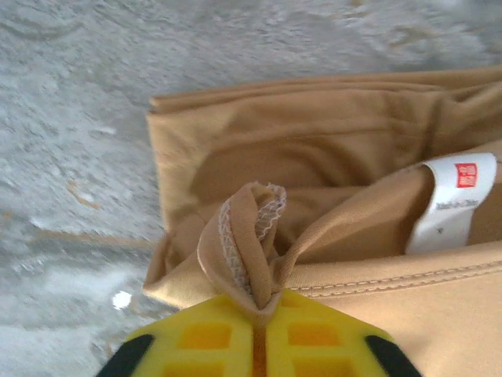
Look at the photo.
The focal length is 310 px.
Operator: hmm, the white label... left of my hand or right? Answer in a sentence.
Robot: The lateral correction needed for the white label is to the right.
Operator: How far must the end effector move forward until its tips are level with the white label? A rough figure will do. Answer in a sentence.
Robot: Depth-wise, along the approach, the white label lies in front of the fingers by 2 cm.
